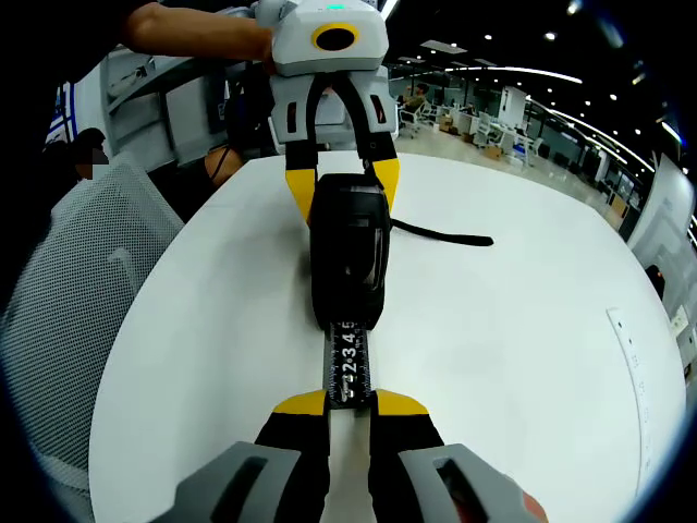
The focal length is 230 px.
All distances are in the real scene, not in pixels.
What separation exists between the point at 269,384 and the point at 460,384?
4.85 inches

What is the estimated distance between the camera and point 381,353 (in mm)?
146

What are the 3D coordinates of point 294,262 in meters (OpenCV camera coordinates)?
(-0.052, -0.015, 0.205)

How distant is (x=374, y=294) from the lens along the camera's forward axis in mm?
140

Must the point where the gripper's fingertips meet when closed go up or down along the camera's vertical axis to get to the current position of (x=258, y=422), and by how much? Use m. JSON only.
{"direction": "down", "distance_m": 0.024}

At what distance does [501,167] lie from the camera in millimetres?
2856

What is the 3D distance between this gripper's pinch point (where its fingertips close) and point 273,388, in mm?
53

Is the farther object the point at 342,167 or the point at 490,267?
the point at 342,167

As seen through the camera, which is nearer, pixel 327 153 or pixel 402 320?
pixel 402 320

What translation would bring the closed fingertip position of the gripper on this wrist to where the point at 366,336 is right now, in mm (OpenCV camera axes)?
(5, -26, 16)

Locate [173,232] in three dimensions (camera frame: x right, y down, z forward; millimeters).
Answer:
(-250, -64, 248)

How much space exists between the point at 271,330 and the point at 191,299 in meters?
0.090

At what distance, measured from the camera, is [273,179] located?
34.7cm

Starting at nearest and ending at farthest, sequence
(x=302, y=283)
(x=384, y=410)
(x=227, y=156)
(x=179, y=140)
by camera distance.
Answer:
1. (x=384, y=410)
2. (x=302, y=283)
3. (x=227, y=156)
4. (x=179, y=140)

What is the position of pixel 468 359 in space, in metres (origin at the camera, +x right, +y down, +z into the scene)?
(0.083, 0.057, 0.141)

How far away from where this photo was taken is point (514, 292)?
0.184m

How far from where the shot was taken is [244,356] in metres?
0.139

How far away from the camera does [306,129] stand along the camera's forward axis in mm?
140

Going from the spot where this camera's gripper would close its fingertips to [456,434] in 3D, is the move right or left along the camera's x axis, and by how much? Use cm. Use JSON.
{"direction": "right", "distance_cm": 5.9}

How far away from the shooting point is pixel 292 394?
124mm

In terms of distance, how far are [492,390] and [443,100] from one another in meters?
5.927

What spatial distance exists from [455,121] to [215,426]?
17.861ft

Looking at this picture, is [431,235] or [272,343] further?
[431,235]

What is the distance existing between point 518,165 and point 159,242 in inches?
193.00

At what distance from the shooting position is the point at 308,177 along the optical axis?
0.151 metres

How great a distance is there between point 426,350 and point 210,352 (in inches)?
6.05

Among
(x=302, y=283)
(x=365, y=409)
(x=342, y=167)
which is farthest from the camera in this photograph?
(x=342, y=167)
